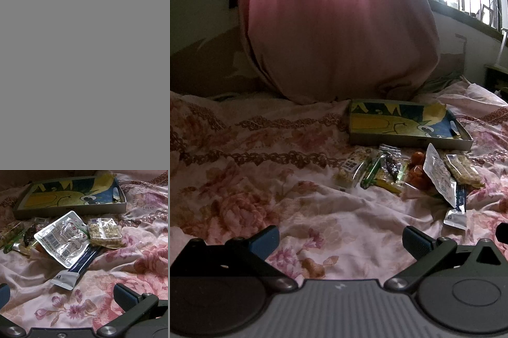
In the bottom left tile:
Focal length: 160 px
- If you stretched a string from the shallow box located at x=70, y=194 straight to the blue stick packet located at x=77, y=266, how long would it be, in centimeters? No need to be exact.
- 36 cm
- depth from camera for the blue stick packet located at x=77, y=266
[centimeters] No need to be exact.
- 31 cm
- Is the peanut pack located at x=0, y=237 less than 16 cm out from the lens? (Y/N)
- N
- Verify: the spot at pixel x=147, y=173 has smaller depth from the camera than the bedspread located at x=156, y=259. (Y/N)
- N
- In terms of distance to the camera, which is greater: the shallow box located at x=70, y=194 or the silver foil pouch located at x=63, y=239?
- the shallow box
